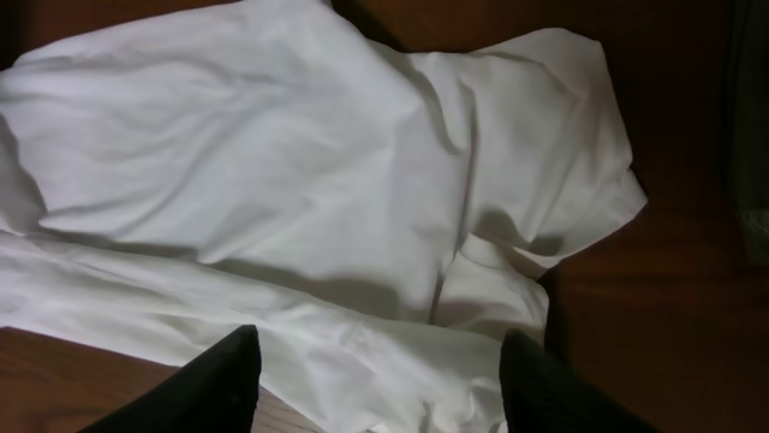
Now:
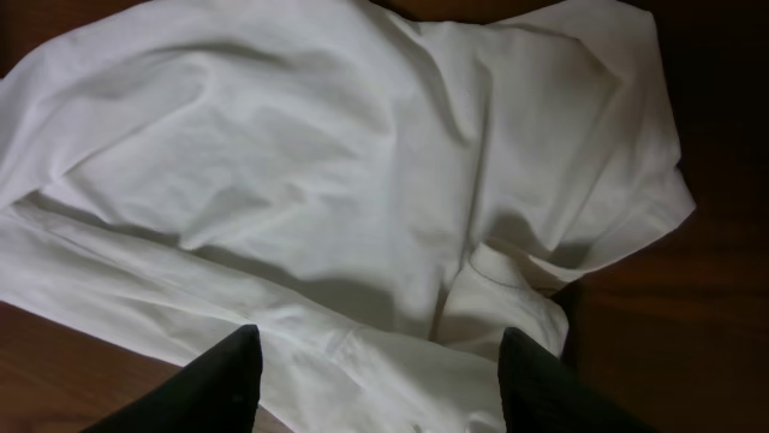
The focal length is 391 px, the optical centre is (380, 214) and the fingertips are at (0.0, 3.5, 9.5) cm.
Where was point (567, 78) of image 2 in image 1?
[536, 97]
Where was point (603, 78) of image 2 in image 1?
[565, 96]
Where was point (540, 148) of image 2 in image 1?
[517, 155]
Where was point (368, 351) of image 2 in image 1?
[377, 338]
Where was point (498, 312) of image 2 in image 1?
[488, 293]
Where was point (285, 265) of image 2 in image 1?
[297, 268]
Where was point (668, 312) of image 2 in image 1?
[631, 293]
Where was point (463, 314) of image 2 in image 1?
[458, 298]
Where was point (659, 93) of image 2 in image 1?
[611, 107]
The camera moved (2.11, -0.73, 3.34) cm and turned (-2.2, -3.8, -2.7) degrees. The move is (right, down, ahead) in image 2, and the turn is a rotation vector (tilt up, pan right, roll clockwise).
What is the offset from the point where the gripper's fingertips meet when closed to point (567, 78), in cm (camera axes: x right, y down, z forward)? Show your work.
Same point in image 1: (536, 97)
Lens distortion: small
With the camera's turn undone = (536, 97) rotated by (2.2, 3.8, 2.7) degrees = (575, 85)
Parallax in x = 575 - 567 = 8 px, too small to triangulate
Estimated depth ≈ 22.7 cm
Right of the camera = (x - centre x) × depth / focal length = (567 - 380) × 22.7 / 391 = 10.9 cm
Down from the camera = (y - centre y) × depth / focal length = (78 - 214) × 22.7 / 391 = -7.9 cm
From the fingertips = (right, down, depth) - fingertips = (10.9, -7.9, 22.7) - (0.0, 3.5, 9.5) = (10.9, -11.4, 13.2) cm
Would the fingertips close on that exact spot? no
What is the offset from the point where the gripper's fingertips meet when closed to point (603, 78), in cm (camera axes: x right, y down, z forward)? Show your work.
Same point in image 1: (565, 96)
Lens distortion: small
With the camera's turn undone = (565, 96) rotated by (2.2, 3.8, 2.7) degrees = (606, 85)
Parallax in y = 85 - 78 = 7 px, too small to triangulate
Estimated depth ≈ 22.3 cm
Right of the camera ≈ 12.9 cm
Down from the camera ≈ -7.8 cm
From the fingertips = (right, down, depth) - fingertips = (12.9, -7.8, 22.3) - (0.0, 3.5, 9.5) = (12.9, -11.3, 12.8) cm
Would the fingertips close on that exact spot? no
